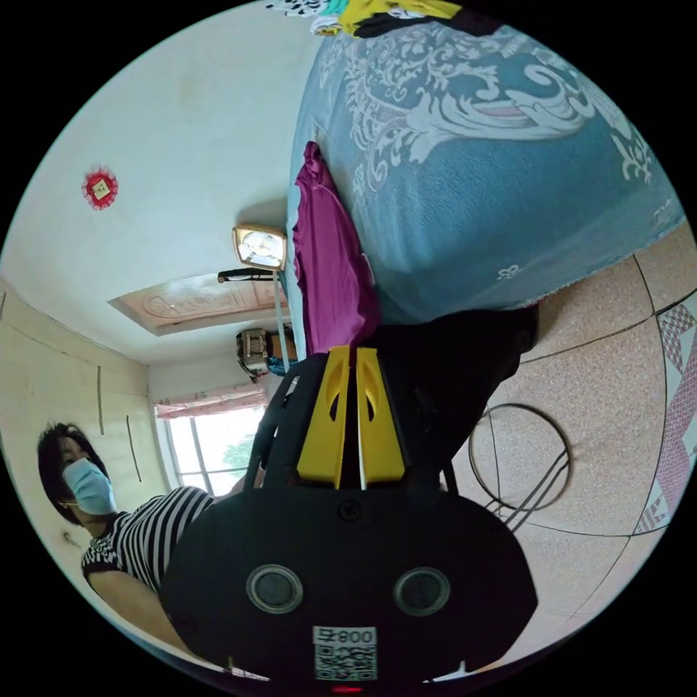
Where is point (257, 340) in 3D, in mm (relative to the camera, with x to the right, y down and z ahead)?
(-1369, -212, 2767)

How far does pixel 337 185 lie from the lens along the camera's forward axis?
301 millimetres

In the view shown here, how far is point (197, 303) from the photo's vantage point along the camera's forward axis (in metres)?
1.958

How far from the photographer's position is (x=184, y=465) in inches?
115.81

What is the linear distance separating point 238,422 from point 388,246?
4121mm

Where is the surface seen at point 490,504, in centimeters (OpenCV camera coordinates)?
(62.4, 67.4, 63.3)

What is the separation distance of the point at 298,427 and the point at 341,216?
1.015 feet

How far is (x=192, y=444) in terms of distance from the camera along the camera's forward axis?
3.093 m

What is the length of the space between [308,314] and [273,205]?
35.00 inches

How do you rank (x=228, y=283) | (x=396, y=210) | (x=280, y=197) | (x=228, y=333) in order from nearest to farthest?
(x=396, y=210) → (x=280, y=197) → (x=228, y=283) → (x=228, y=333)

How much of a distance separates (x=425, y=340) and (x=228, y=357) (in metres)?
3.881

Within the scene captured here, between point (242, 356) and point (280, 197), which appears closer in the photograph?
point (280, 197)

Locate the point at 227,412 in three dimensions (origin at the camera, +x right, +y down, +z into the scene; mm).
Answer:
(-2248, 1045, 3207)

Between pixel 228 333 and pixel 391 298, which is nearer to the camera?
pixel 391 298

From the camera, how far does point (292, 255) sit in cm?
103.1

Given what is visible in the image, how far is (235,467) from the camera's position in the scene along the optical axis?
3265 millimetres

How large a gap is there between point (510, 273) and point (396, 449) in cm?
18.0

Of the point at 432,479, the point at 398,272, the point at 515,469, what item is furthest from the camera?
the point at 515,469

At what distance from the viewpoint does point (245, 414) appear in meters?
3.442

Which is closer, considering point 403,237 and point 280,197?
point 403,237

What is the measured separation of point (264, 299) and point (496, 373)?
2550 millimetres

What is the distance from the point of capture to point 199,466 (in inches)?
120.02

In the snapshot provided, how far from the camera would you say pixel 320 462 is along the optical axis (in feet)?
0.206
